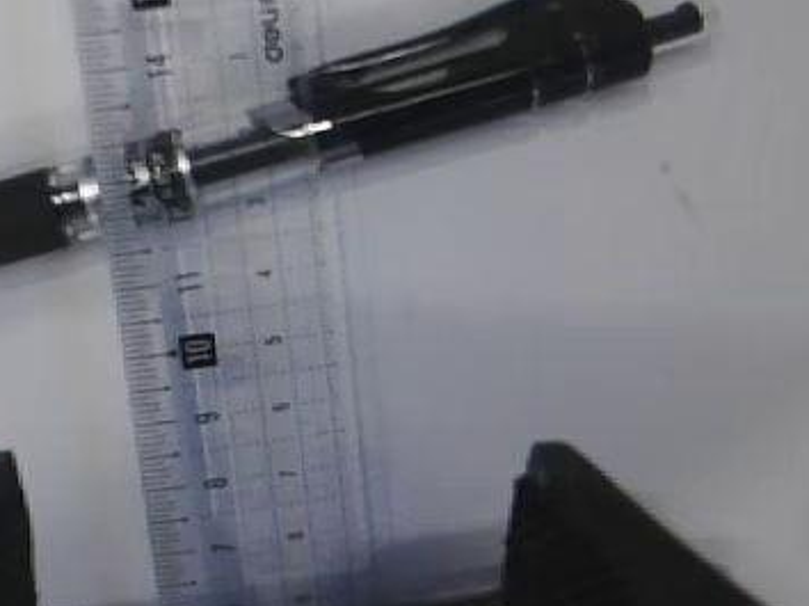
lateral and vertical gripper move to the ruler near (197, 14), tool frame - Left by 0.8cm, then up by 3.7cm.
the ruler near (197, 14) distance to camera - 15.8cm.
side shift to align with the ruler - Left by 0.8cm.
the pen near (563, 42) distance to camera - 15.5cm.
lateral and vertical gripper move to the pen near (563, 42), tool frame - Right by 4.2cm, then up by 3.5cm.
